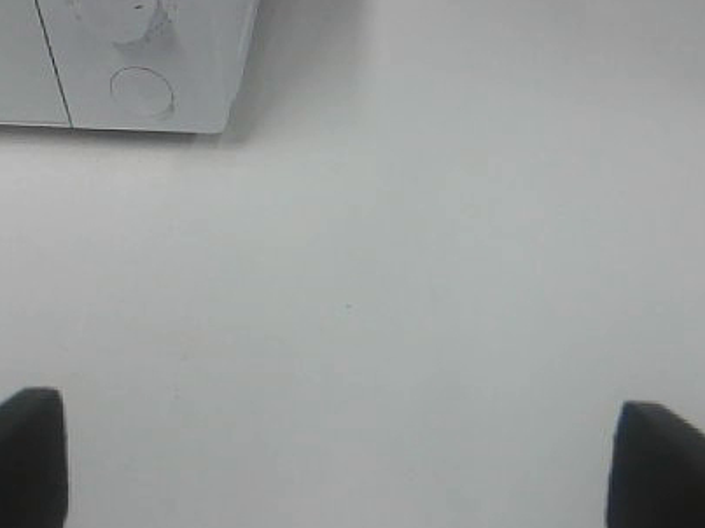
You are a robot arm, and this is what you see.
Along the camera's viewing axis, the spot at column 630, row 62 is fifty-nine centimetres out.
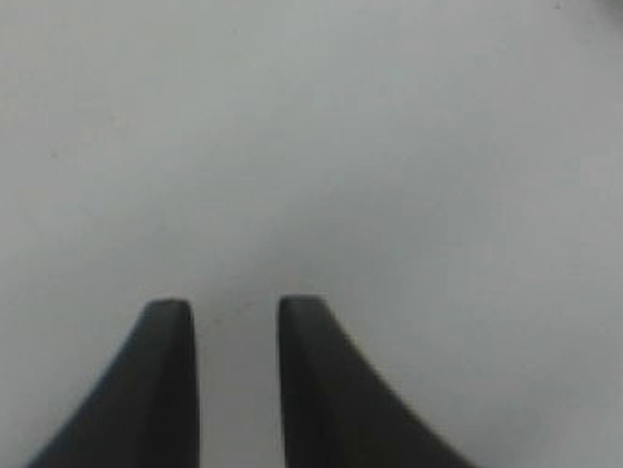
Along the camera's viewing axis, the spot at column 418, row 128 is twenty-five centimetres out.
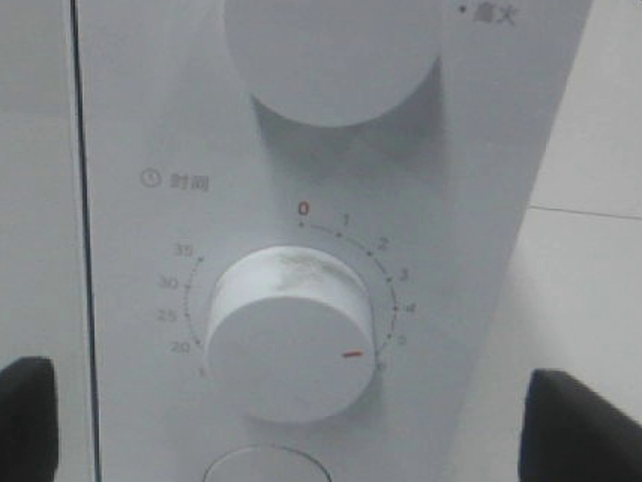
Along the camera's viewing axis, the spot at column 275, row 126 is fifteen centimetres out.
